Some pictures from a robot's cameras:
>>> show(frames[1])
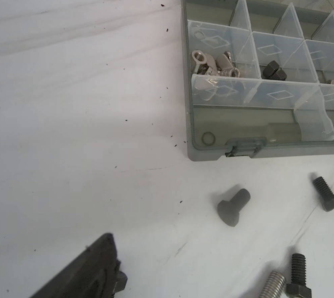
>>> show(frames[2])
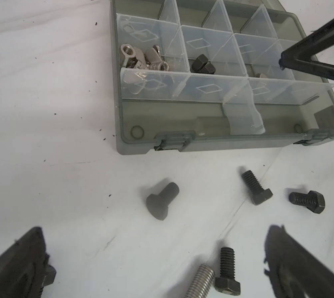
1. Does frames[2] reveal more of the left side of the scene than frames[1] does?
no
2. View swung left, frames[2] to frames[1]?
yes
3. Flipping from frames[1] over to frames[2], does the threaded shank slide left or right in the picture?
left
